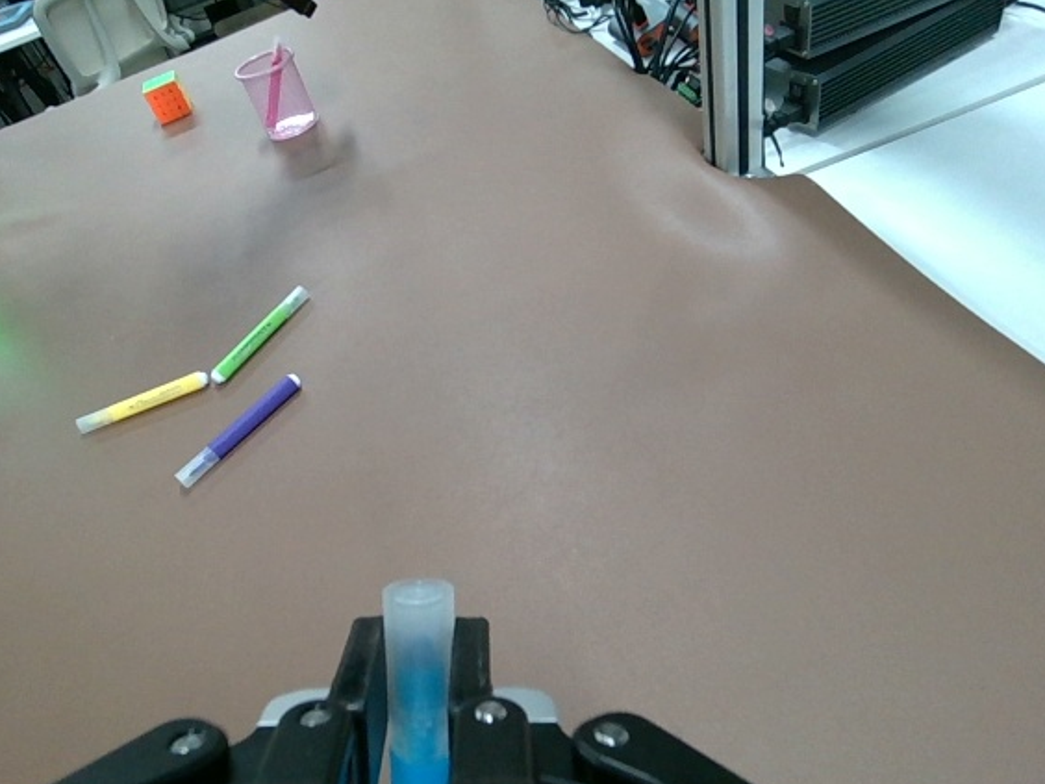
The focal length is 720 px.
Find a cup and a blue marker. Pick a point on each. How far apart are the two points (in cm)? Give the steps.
Cup: pixel (271, 78), depth ≈ 100.9 cm
Blue marker: pixel (280, 393), depth ≈ 62.9 cm
Offset across the image ≈ 46.1 cm
Depth offset = 100.9 − 62.9 = 38.0 cm
Straight-line distance = √(offset across the image² + depth offset²) = √(46.1² + 38.0²) = 59.7 cm
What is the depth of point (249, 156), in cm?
104.9
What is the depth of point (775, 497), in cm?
44.2
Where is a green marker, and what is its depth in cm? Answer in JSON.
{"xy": [288, 308], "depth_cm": 72.1}
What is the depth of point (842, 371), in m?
0.494
